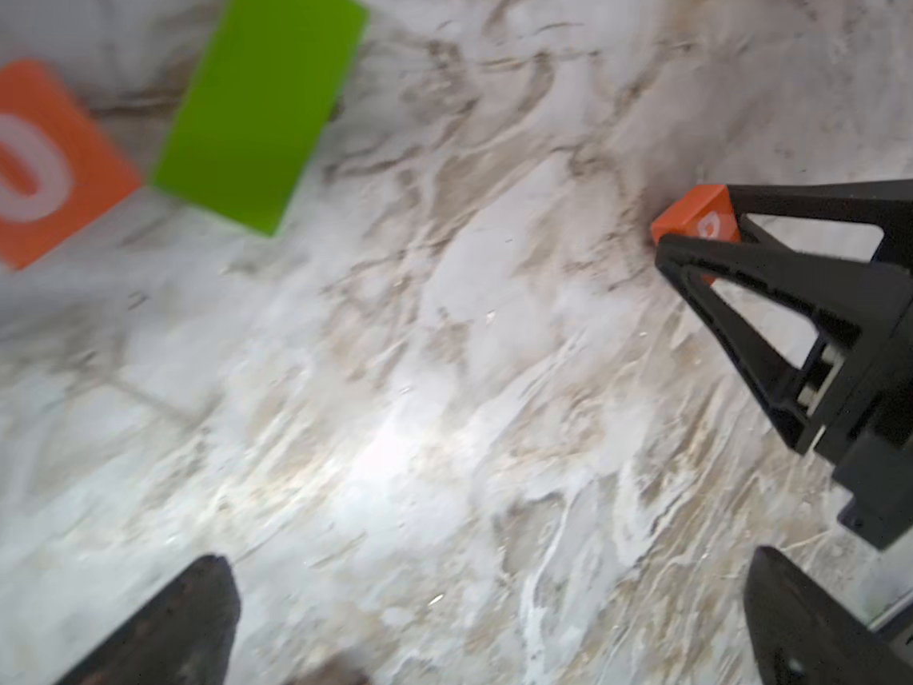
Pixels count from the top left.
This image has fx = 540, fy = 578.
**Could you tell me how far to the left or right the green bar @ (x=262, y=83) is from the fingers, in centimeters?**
Left by 5.3 cm.

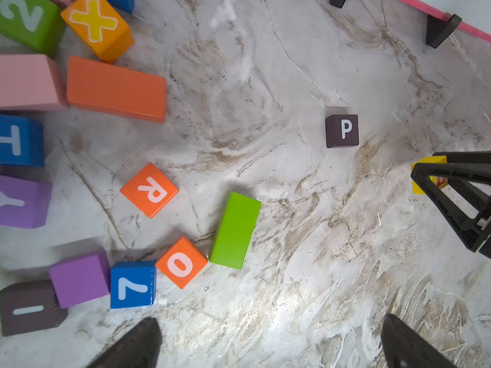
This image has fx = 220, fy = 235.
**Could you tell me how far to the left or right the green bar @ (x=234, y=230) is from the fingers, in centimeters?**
Left by 3.1 cm.

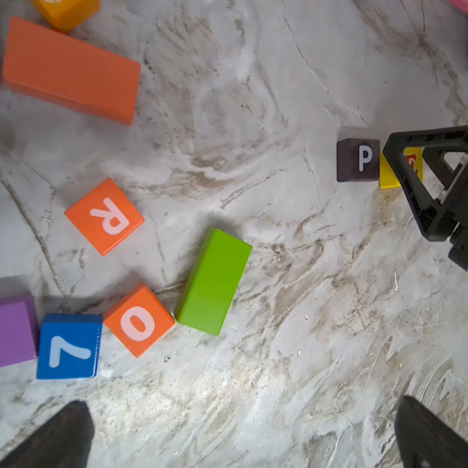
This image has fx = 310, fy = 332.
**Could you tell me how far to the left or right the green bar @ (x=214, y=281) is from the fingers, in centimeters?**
Left by 1.8 cm.

